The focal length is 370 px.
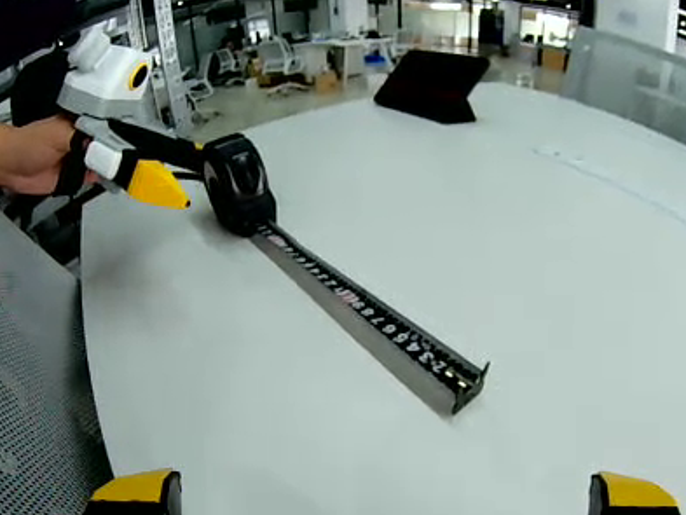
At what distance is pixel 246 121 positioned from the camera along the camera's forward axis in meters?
3.416

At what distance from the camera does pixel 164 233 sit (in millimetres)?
365

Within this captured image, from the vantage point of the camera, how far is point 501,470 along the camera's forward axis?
0.142 m

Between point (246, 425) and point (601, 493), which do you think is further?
point (246, 425)

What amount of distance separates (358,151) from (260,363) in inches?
13.46

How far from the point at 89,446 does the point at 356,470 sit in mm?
183

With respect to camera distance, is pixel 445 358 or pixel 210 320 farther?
pixel 210 320

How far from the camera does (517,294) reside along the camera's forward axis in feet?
0.779

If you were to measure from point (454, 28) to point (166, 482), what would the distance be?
6478mm

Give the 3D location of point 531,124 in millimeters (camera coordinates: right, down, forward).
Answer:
(321, -242, 559)

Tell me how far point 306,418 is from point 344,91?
4.321 metres

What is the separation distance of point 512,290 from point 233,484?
0.216 meters

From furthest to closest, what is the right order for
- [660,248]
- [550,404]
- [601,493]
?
1. [660,248]
2. [550,404]
3. [601,493]

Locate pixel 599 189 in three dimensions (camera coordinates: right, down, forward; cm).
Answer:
(30.2, -9.0, 36.1)

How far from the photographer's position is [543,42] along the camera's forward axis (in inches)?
178.43

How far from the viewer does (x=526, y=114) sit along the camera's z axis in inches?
24.40

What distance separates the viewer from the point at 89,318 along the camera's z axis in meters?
0.267

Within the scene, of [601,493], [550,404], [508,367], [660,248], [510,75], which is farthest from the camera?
[510,75]

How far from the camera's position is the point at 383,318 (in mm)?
219

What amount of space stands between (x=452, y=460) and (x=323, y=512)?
0.066m

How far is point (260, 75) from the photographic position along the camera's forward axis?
4.616 m

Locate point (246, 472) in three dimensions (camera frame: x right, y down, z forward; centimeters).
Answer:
(-5.1, 10.4, 15.7)

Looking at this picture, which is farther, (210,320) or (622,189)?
(622,189)
